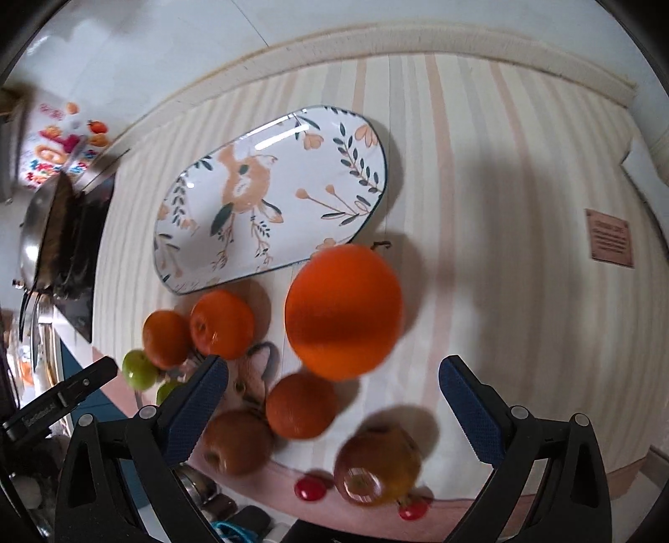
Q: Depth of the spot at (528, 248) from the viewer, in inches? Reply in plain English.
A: Along the camera's viewing axis, the spot at (528, 248) is 6.5 in out.
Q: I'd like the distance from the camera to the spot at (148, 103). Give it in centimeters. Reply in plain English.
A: The spot at (148, 103) appears at a camera distance of 29.9 cm.
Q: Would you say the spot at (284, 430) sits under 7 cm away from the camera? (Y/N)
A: N.
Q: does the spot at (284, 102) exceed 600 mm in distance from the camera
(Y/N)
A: N.
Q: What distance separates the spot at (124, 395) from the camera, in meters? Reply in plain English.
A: Measured from the camera, the spot at (124, 395) is 0.311 m away.
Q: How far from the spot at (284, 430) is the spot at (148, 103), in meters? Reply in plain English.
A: Taking depth into account, the spot at (148, 103) and the spot at (284, 430) are 0.556 m apart.
